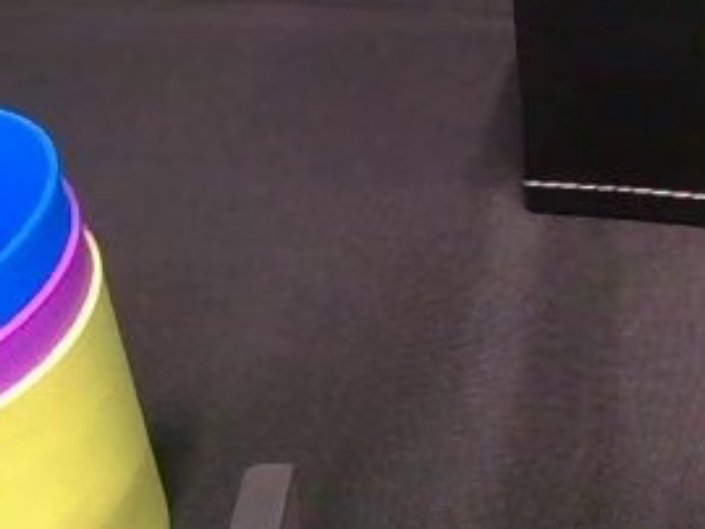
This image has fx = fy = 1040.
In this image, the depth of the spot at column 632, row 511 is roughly 0.236 m.
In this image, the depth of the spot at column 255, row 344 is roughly 0.291 m.
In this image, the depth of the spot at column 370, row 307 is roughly 0.294 m.
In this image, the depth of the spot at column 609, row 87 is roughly 0.269 m.
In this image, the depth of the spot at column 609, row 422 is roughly 0.253 m.
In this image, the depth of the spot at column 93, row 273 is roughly 0.197 m.
